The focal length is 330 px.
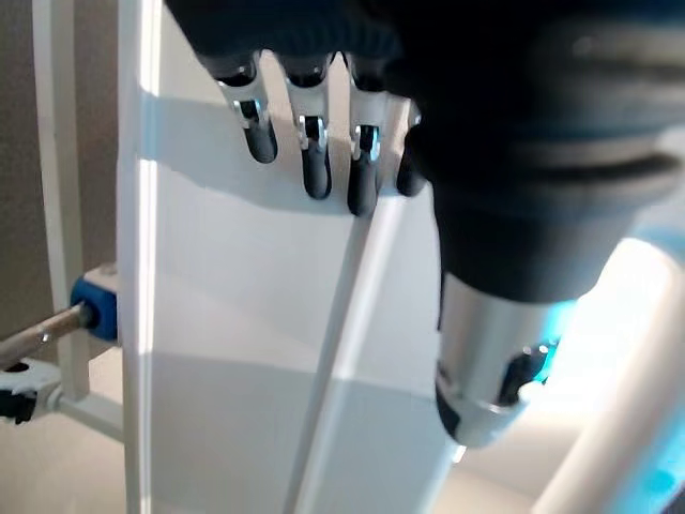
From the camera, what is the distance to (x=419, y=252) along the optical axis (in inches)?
5.84

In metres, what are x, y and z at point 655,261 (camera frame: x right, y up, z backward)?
(0.108, 0.005, -0.119)

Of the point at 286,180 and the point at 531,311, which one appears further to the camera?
the point at 286,180

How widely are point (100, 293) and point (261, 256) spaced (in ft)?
0.565

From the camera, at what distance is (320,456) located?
0.180 metres

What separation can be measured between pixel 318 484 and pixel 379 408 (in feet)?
0.189

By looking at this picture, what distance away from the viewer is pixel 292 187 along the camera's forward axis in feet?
0.519

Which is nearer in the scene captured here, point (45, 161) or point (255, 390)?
point (255, 390)

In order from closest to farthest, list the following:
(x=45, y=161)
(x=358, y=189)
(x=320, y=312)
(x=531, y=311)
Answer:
(x=531, y=311) < (x=358, y=189) < (x=320, y=312) < (x=45, y=161)

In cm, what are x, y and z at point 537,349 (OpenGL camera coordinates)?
(3.5, -1.4, -6.3)

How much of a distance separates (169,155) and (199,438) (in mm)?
164

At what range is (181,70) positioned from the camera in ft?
0.472

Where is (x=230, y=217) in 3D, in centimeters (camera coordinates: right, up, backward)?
(-6.0, 2.9, -16.8)

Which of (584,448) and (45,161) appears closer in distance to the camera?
(584,448)

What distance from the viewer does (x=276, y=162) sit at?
15.6 centimetres

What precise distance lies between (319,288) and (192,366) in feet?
0.298

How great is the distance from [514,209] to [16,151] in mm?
610

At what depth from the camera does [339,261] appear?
161mm

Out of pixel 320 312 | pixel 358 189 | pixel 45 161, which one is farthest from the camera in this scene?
pixel 45 161

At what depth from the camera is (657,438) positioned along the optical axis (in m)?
0.119

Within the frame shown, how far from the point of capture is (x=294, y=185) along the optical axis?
157 millimetres

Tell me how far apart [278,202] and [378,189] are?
0.050 metres

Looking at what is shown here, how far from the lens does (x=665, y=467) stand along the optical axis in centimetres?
11.9
